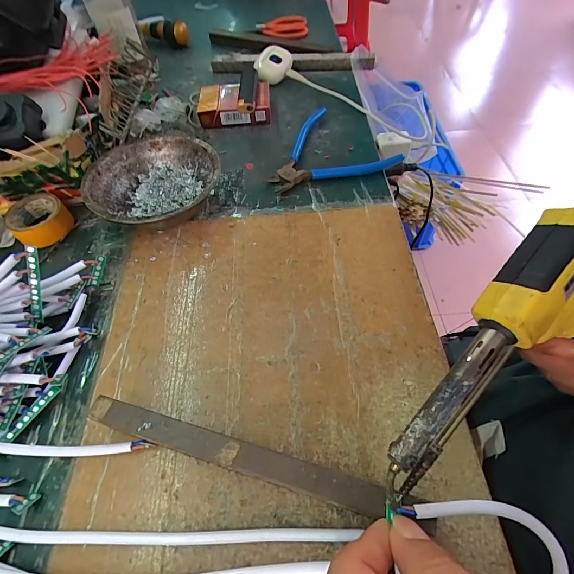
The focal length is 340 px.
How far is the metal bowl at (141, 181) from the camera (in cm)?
34.0
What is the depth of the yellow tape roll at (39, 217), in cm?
33.8
